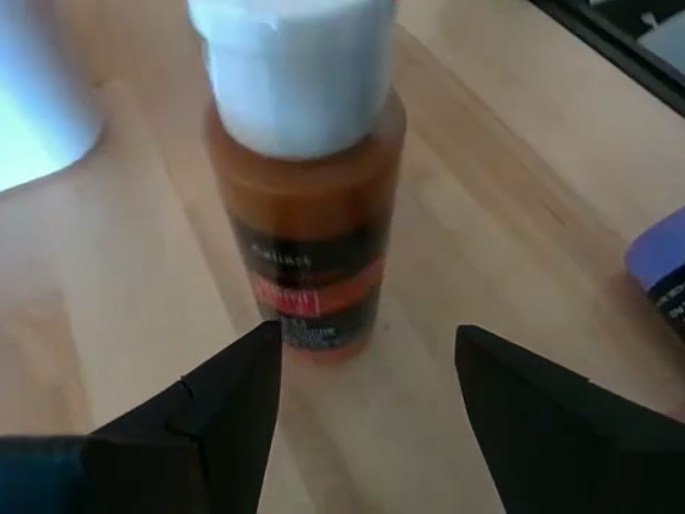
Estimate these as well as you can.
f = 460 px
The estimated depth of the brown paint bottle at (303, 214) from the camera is 7.0cm.
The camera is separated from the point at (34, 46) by 12.9cm.
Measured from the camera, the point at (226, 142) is 6.9cm away.
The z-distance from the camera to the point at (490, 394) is 8.9cm.
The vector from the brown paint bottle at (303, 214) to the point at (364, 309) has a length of 4.1cm.
